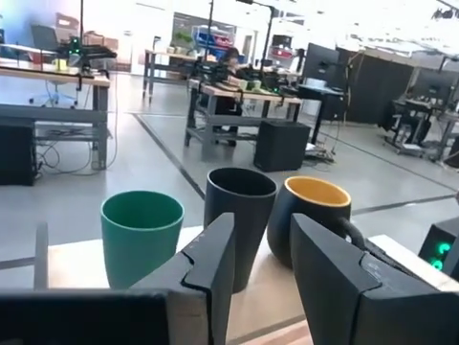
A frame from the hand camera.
**Question:** Does the teal cup at column 142, row 214 sit on the left-hand side of the gripper in this picture? Return a boolean.
**Answer:** True

**Question:** What's the fingertip-to-target distance if the target is the black cup at column 252, row 197? Report lengths in metres. Reply in plain English.
**Answer:** The gap between the jaw tips and the black cup at column 252, row 197 is about 0.193 m.

**Question:** How far forward, along the gripper's axis, is the teal cup at column 142, row 214 from the tips of the jaws? Report lengths in metres. Reply in plain English.
**Answer:** In the pointing direction, the distance still to close between the jaws and the teal cup at column 142, row 214 is 0.202 m.

